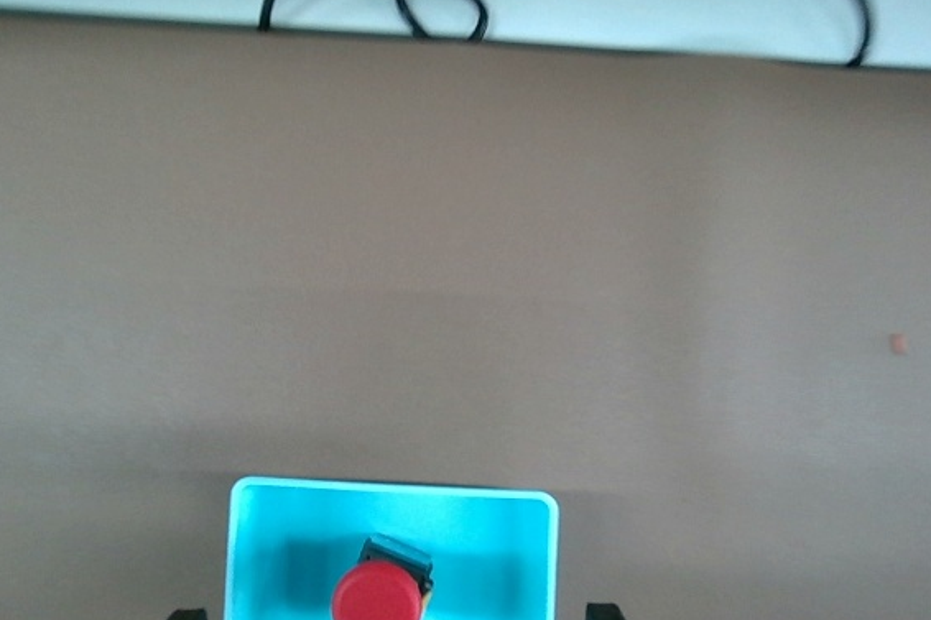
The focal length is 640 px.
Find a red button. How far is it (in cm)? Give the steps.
Pixel: (377, 606)
Edge pixels: (342, 576), (422, 616)
Size in the image = √((422 - 342)² + (616 - 576)²) = 89 px
Physical size ≈ 3.9 cm
Distance = focal length · physical size / size in the image = 640 · 3.9 / 89 = 28.0 cm
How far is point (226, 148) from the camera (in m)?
0.363
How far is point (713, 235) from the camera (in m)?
0.355
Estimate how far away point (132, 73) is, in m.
0.366
